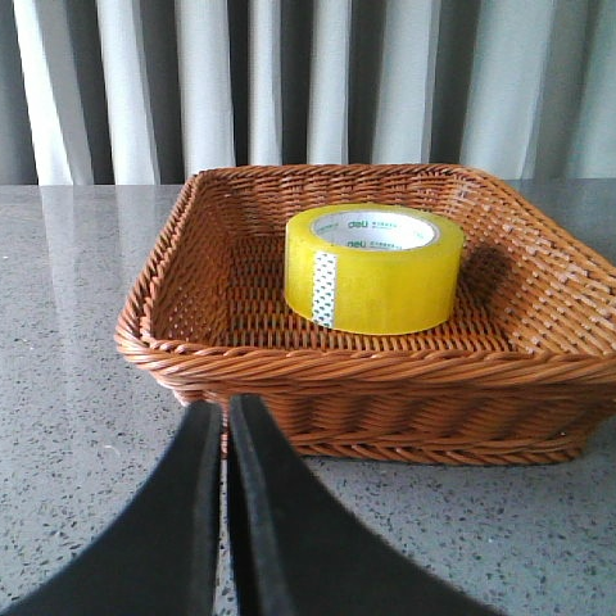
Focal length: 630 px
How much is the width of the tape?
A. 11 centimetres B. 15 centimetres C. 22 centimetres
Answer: A.
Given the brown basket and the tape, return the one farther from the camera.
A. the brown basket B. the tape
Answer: B.
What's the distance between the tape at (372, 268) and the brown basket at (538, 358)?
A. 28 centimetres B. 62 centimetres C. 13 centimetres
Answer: C.
